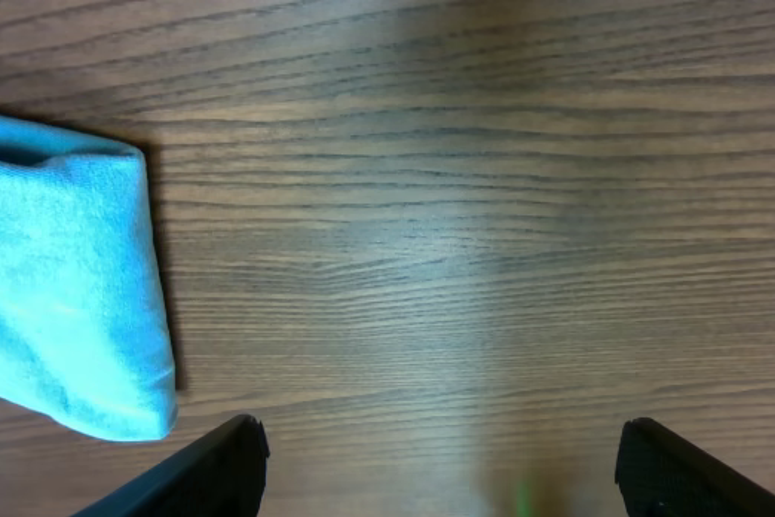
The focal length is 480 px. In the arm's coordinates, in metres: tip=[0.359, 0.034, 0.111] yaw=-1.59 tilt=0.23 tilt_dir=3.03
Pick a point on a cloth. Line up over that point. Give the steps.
Cloth: pixel (70, 348)
Going straight down, the gripper lands at: (449, 170)
Offset right in the picture ≈ -0.166 m
Offset up in the picture ≈ -0.072 m
Picture right, in the arm's axes = (cos(yaw), sin(yaw)) = (cos(-1.59), sin(-1.59)) = (-0.019, -1.000)
Picture up, in the arm's axes = (-sin(yaw), cos(yaw)) = (1.000, -0.019)
Move = offset right · picture right + offset up · picture up = -0.166 · (-0.019, -1.000) + (-0.072) · (1.000, -0.019) = (-0.069, 0.167) m
Target = tip + move = (0.359, 0.034) + (-0.069, 0.167) = (0.290, 0.201) m
Distance to move = √((-0.069)² + 0.167²) = 0.181 m
Lined up before the move (within 0.02 m)? 0.181 ≥ 0.02, so no
